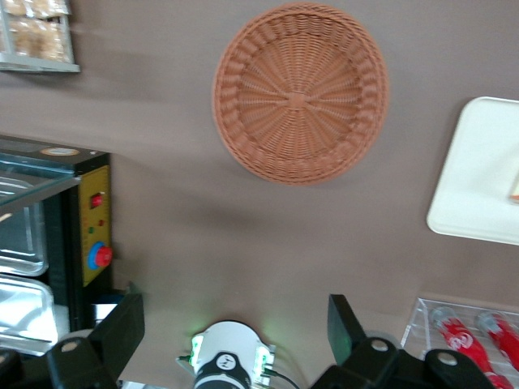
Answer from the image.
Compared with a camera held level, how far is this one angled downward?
about 71 degrees
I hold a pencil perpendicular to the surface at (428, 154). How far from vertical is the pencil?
about 0 degrees
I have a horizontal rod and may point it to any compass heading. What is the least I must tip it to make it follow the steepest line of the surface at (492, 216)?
about 0 degrees
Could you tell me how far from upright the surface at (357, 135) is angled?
about 34 degrees
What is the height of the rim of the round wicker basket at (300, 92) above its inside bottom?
about 1.8 inches
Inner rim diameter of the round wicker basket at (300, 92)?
about 10.9 inches
